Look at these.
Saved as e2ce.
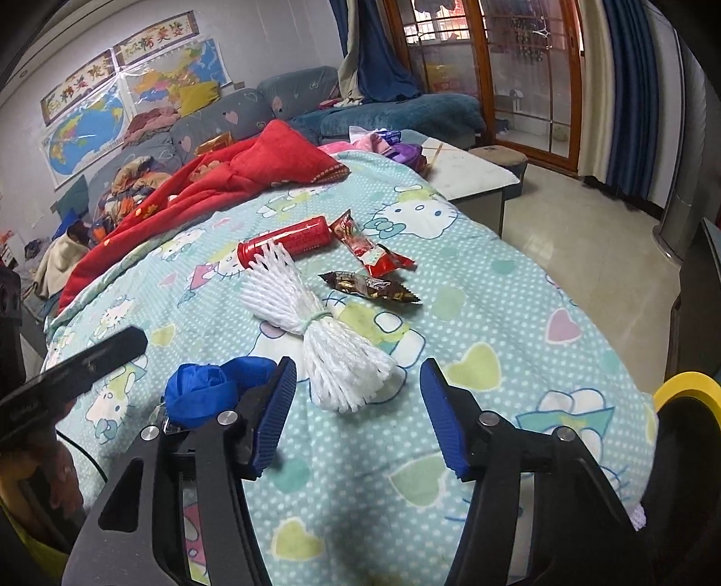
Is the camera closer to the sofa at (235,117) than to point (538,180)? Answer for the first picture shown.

No.

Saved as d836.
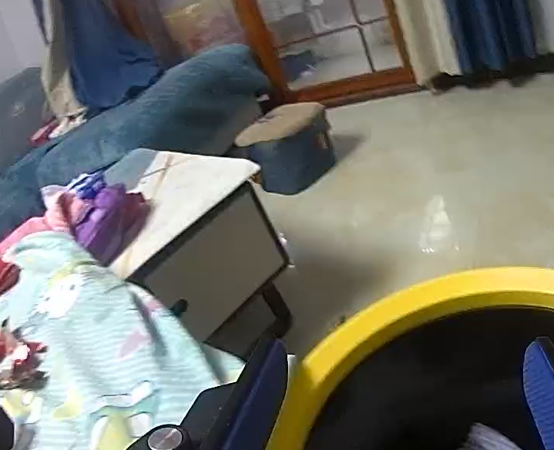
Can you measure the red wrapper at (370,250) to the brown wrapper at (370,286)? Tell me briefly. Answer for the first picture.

Going straight from the red wrapper at (370,250) to the brown wrapper at (370,286) covers 1.8 inches.

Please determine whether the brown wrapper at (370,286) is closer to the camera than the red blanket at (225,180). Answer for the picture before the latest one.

Yes.

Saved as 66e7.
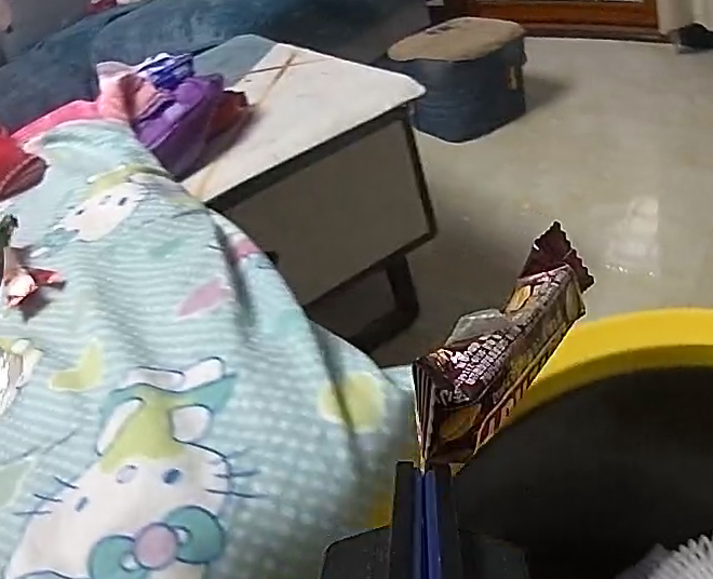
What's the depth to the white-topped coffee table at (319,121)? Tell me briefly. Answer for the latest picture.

The white-topped coffee table at (319,121) sits 33.8 inches from the camera.

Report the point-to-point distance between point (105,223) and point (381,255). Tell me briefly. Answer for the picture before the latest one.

The estimated distance from point (381,255) to point (105,223) is 28.2 inches.

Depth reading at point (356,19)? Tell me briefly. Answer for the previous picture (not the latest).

The camera sees point (356,19) at a depth of 86.2 inches.

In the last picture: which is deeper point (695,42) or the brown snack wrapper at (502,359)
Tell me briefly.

Of point (695,42) and the brown snack wrapper at (502,359), the camera is farther from point (695,42).

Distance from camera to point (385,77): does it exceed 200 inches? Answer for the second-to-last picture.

No.

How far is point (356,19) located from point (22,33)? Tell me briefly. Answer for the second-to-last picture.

From point (356,19) to point (22,33) it is 95.9 inches.

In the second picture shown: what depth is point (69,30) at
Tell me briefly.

Point (69,30) sits 93.1 inches from the camera.

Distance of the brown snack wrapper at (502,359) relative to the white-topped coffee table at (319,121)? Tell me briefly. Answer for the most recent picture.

Straight-line distance, the white-topped coffee table at (319,121) to the brown snack wrapper at (502,359): 30.1 inches.

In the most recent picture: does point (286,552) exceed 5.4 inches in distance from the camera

Yes.

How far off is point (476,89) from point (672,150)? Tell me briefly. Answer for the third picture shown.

The actual distance between point (672,150) and point (476,89) is close to 19.1 inches.

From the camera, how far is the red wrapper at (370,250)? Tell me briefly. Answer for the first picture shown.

The red wrapper at (370,250) is at a depth of 9.0 inches.

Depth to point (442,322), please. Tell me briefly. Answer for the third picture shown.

Relative to the camera, point (442,322) sits at a depth of 44.0 inches.

